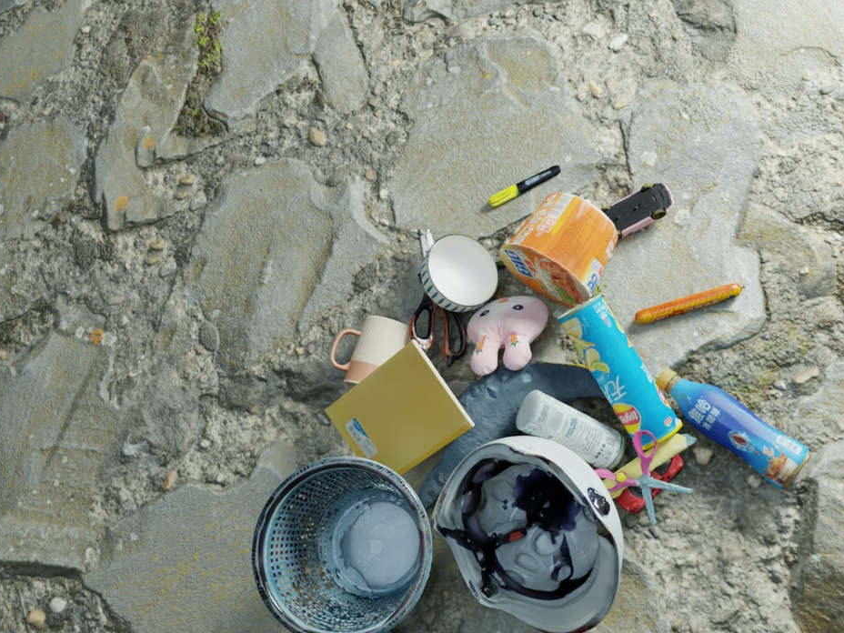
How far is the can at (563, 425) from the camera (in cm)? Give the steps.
Opposite edges: (519, 406), (622, 457)
Actual size across the view ≈ 15.5 cm
Size in pixels = √((622 − 519)² + (457 − 406)²) = 115 px
Focal length ≈ 830 px
Distance = focal length × actual size / size in pixels = 830 × 15.5 / 115 = 111.9 cm
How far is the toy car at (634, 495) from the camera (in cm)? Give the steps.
Opposite edges: (619, 506), (685, 463)
Actual size across the view ≈ 10.8 cm
Size in pixels = √((685 − 619)² + (506 − 463)²) = 79 px
Distance = focal length × actual size / size in pixels = 830 × 10.8 / 79 = 113.5 cm
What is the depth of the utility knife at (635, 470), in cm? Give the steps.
Opposite edges: (607, 489), (692, 435)
Actual size across the view ≈ 13.4 cm
Size in pixels = √((692 − 607)² + (489 − 435)²) = 101 px
Distance = focal length × actual size / size in pixels = 830 × 13.4 / 101 = 110.1 cm
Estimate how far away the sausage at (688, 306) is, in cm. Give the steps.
Opposite edges: (634, 319), (743, 287)
Actual size across the view ≈ 16.1 cm
Size in pixels = √((743 − 634)² + (319 − 287)²) = 114 px
Distance = focal length × actual size / size in pixels = 830 × 16.1 / 114 = 117.2 cm
